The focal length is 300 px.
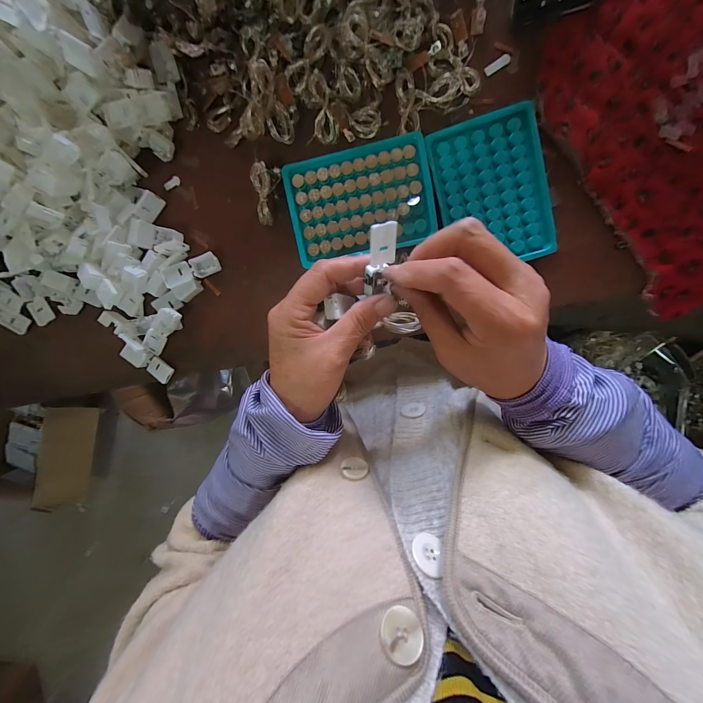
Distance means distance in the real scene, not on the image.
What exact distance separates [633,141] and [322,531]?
42.1cm

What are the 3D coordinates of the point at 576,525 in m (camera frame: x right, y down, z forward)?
(0.136, 0.105, 0.179)

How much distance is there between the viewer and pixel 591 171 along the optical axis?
0.897 feet

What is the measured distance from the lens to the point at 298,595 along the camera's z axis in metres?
0.174

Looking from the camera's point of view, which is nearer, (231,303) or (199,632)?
(199,632)

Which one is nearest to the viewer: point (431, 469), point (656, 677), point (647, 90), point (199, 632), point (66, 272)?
point (656, 677)

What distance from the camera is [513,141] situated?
270 mm

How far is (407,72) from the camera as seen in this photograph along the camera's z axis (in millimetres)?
263

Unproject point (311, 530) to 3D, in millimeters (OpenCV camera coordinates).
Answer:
(-27, 124, 204)

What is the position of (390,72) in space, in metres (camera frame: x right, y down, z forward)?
(0.034, -0.243, 0.258)

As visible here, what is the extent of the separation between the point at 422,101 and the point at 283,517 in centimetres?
37.0

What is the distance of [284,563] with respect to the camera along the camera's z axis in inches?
7.36

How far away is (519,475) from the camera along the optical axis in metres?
0.206

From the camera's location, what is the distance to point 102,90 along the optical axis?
10.67 inches

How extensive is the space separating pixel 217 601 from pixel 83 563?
1.837 metres

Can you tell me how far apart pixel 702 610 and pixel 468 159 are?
1.118 feet

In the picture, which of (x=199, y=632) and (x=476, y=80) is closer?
(x=199, y=632)

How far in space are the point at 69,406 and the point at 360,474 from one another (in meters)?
1.242

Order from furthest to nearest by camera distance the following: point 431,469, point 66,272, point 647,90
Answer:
1. point 66,272
2. point 647,90
3. point 431,469

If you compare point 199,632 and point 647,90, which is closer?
point 199,632

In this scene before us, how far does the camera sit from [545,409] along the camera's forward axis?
21.0cm

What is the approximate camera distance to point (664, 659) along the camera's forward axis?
131 millimetres

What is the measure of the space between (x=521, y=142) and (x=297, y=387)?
0.295 m
